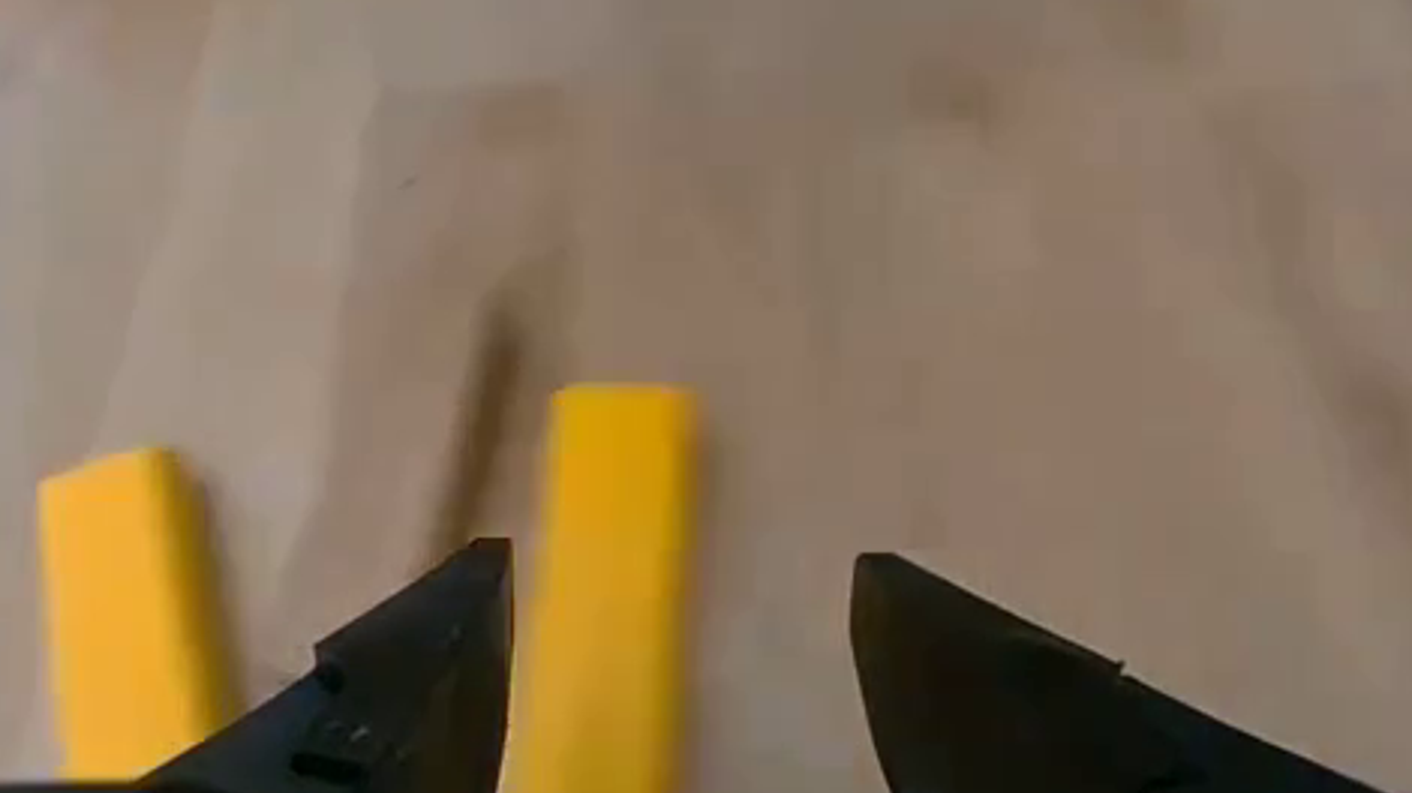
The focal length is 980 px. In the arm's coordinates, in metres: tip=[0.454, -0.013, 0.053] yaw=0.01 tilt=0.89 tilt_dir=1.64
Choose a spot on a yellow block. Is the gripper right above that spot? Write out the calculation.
Yellow block: at (602, 662)
Where the gripper would land: (715, 721)
Error right in the picture ≈ -0.017 m
Error up in the picture ≈ 0.006 m
Picture right, in the arm's axes = (cos(yaw), sin(yaw)) = (cos(0.01), sin(0.01)) = (1.000, 0.010)
Picture up, in the arm's axes = (-sin(yaw), cos(yaw)) = (-0.010, 1.000)
Move = error right × picture right + error up × picture up = -0.017 × (1.000, 0.010) + 0.006 × (-0.010, 1.000) = (-0.017, 0.006) m
New position = tip + move = (0.454, -0.013) + (-0.017, 0.006) = (0.437, -0.007) m
Distance to move = √((-0.017)² + 0.006²) = 0.018 m
Lined up (within 0.02 m)? 0.018 < 0.02, so yes
